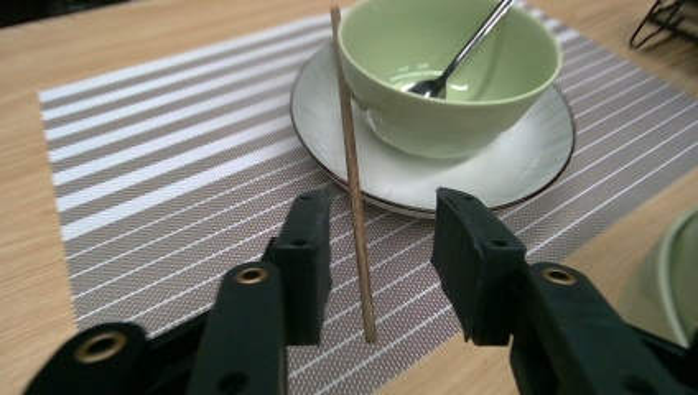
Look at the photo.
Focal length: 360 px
Give me the range from the camera to point [60, 43]. (Unit: millimeters) Roughly is fine. Answer in JSON.
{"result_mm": 294}
Which is further off, the plate at [512, 165] or point [646, 124]? Answer in JSON.
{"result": "point [646, 124]"}
Determine whether the striped mat at [150, 204] is positioned at a distance of less than 500 mm from the camera. Answer in JSON.
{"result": true}
Estimate how far from the lens point [390, 346] is. (Unit: millimeters) Roughly is fine. Answer in JSON.
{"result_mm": 189}
How far back from the lens is point [394, 361] in millimeters? Roughly is fine. Answer in JSON.
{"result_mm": 184}
Depth-wise, point [89, 237] or point [302, 257]: which comes first? Answer in JSON.
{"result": "point [302, 257]"}
Guess how far point [241, 297] is from the lens. (Unit: millimeters) Roughly is fine. Answer in JSON.
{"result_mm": 62}
Now find how far the plate at [512, 165] is from the striped mat at [150, 204]. (Unit: millimeters) Roughly is fine. Answer in JSON.
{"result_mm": 237}
